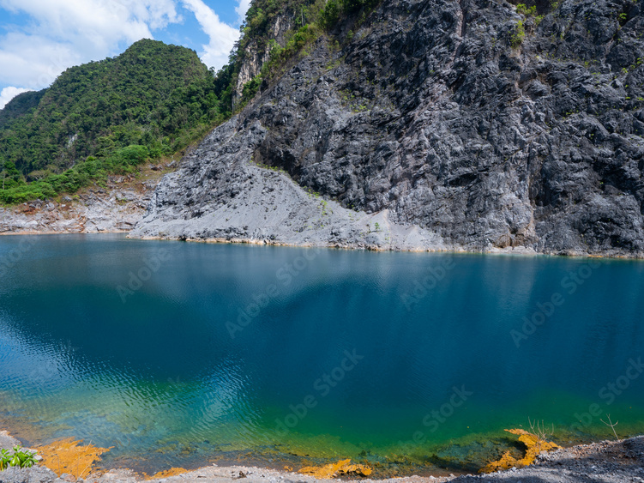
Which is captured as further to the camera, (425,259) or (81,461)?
(425,259)

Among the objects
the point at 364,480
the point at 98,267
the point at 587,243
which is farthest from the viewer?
the point at 587,243

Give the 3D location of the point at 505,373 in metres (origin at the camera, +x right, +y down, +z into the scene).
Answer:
(6.70, 4.80, 13.04)

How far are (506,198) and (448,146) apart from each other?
10669 millimetres

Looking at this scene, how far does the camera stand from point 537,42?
48701 millimetres

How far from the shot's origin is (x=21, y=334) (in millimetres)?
17905

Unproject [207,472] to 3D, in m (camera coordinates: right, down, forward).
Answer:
(-2.44, 4.98, 8.32)

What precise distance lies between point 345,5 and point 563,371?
7063 centimetres

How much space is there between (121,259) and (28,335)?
22.3 meters

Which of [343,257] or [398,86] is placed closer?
[343,257]

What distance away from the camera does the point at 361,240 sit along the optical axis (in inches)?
1960

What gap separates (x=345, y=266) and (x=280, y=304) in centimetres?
1371

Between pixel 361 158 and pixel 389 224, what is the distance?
12.1 m

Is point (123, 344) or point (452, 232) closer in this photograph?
point (123, 344)

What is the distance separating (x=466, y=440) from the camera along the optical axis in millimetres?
9440

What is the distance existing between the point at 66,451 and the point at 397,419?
8.27 metres

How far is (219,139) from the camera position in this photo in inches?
2918

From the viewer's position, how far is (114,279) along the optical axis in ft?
95.5

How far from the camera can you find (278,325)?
19095 millimetres

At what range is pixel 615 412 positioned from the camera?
10214mm

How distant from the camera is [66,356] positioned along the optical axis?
608 inches

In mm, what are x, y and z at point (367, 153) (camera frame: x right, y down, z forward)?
(7075, -13223, 56093)

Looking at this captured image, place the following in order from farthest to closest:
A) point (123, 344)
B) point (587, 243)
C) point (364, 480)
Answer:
point (587, 243)
point (123, 344)
point (364, 480)
